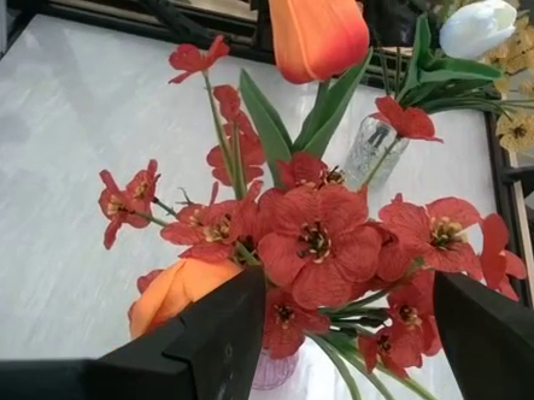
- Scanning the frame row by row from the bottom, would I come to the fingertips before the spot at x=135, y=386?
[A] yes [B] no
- [B] no
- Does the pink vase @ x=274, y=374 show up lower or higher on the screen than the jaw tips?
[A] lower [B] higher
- [A] lower
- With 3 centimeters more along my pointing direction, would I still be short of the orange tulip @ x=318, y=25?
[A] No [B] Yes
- [B] Yes
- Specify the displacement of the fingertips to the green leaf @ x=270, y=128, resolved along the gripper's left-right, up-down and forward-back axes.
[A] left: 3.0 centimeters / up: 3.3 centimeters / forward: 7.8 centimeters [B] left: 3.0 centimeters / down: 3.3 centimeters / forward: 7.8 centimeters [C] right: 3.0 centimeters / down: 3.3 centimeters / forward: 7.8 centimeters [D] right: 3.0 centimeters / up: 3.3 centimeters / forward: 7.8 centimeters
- [A] left: 3.0 centimeters / up: 3.3 centimeters / forward: 7.8 centimeters
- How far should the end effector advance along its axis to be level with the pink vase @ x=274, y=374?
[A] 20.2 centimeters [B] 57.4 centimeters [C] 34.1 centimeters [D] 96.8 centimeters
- [A] 20.2 centimeters
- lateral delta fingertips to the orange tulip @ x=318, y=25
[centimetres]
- left: 1.0 centimeters
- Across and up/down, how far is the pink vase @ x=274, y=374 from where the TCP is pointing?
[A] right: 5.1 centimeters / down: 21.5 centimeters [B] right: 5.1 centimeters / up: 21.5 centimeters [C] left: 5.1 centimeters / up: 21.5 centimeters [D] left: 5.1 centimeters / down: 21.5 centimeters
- [D] left: 5.1 centimeters / down: 21.5 centimeters
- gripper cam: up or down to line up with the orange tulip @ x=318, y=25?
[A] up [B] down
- [A] up
